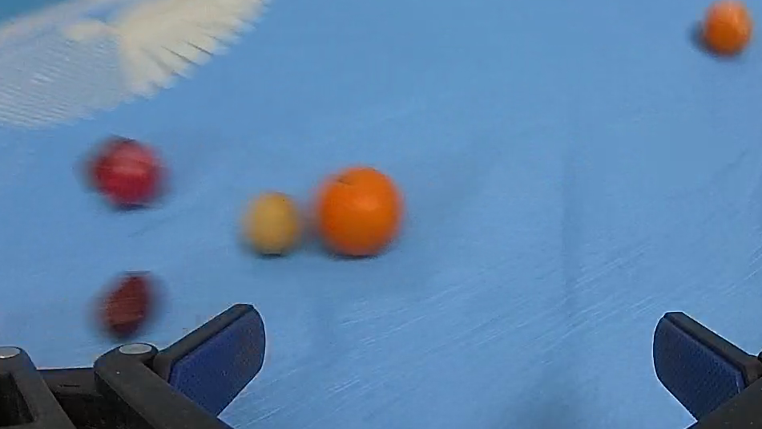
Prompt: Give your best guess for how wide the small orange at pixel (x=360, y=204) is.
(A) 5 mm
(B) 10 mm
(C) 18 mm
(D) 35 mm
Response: (D)

